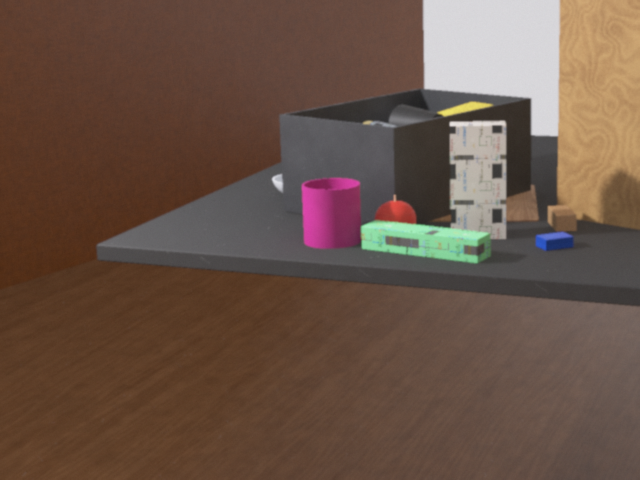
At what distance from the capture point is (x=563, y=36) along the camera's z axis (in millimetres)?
2037

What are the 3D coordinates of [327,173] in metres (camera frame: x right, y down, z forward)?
(0.013, -0.112, 2.125)

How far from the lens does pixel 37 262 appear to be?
527.9 centimetres

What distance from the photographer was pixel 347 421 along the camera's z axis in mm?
3670

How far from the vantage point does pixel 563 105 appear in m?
2.064

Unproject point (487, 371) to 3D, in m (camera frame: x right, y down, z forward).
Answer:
(0.536, 0.421, 4.026)

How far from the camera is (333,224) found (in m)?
1.953

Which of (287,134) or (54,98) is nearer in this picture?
(287,134)

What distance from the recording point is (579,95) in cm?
203.8

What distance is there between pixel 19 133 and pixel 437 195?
10.982 ft

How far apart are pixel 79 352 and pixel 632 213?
2.723 meters

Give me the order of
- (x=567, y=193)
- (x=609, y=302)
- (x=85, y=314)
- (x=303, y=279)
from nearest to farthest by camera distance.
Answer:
(x=609, y=302) → (x=567, y=193) → (x=85, y=314) → (x=303, y=279)

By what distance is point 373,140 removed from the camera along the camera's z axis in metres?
2.036

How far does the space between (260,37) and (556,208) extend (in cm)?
437.5

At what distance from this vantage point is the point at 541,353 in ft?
13.684

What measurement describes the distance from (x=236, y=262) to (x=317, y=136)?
0.301 m

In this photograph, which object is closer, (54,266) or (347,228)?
(347,228)
